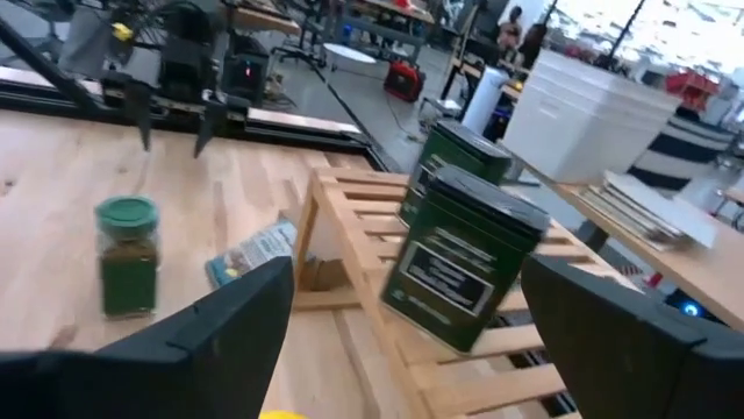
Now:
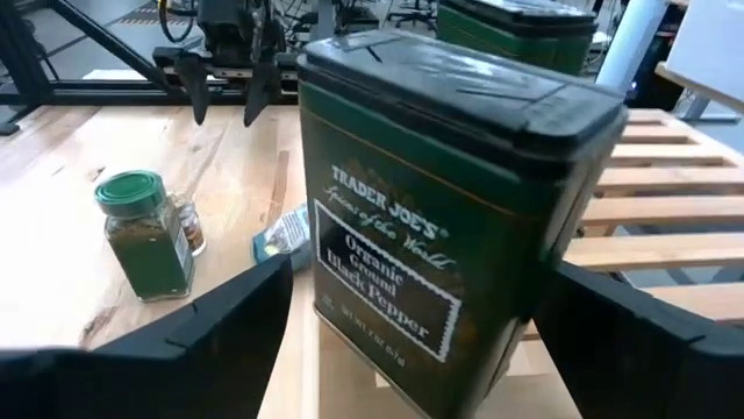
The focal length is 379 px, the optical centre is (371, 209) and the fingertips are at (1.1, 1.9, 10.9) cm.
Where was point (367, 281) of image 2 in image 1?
[439, 281]
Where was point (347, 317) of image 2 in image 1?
[411, 302]
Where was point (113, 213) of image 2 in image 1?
[111, 233]
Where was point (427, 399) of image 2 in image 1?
[455, 340]
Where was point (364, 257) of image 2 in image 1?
[442, 269]
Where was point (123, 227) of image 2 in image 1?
[120, 247]
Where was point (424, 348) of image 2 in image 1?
[466, 311]
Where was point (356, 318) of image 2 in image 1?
[419, 302]
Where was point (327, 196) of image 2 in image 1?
[426, 239]
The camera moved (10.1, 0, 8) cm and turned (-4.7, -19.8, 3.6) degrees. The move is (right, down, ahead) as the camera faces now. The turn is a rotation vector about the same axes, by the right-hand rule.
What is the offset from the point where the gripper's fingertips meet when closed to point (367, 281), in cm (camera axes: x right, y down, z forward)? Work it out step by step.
Same point in image 1: (439, 281)
Lens distortion: small
With the camera's turn undone = (439, 281) rotated by (4.7, 19.8, -3.6) degrees = (592, 247)
Parallax in x = 592 − 367 = 225 px
Pixels from centre = 592 − 371 = 221 px
Depth = (focal length × move right − pixels from centre × move ahead) / parallax = (379 × 10.1 − 221 × 8) / 225 = (3827.9 − 1768) / 225 = 2059.9 / 225 = 9.2 cm
Right of the camera = (x − centre x) × depth / focal length = (367 − 371) × 9.2 / 379 = -0.1 cm
Down from the camera = (y − centre y) × depth / focal length = (281 − 209) × 9.2 / 379 = 1.7 cm
From the fingertips = (right, down, depth) − fingertips = (-0.1, 1.7, 9.2) − (1.1, 1.9, 10.9) = (-1.2, -0.2, -1.7) cm
Would the fingertips close on that exact spot? yes
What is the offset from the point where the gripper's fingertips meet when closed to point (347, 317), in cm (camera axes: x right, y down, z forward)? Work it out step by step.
Same point in image 1: (411, 302)
Lens distortion: small
With the camera's turn undone = (411, 302) rotated by (4.7, 19.8, -3.6) degrees = (558, 270)
Parallax in x = 558 − 347 = 211 px
Pixels from centre = 558 − 371 = 187 px
Depth = (focal length × move right − pixels from centre × move ahead) / parallax = (379 × 10.1 − 187 × 8) / 211 = (3827.9 − 1496) / 211 = 2331.9 / 211 = 11.1 cm
Right of the camera = (x − centre x) × depth / focal length = (347 − 371) × 11.1 / 379 = -0.7 cm
Down from the camera = (y − centre y) × depth / focal length = (317 − 209) × 11.1 / 379 = 3.2 cm
From the fingertips = (right, down, depth) − fingertips = (-0.7, 3.2, 11.1) − (1.1, 1.9, 10.9) = (-1.8, 1.3, 0.2) cm
Would the fingertips close on that exact spot? maybe
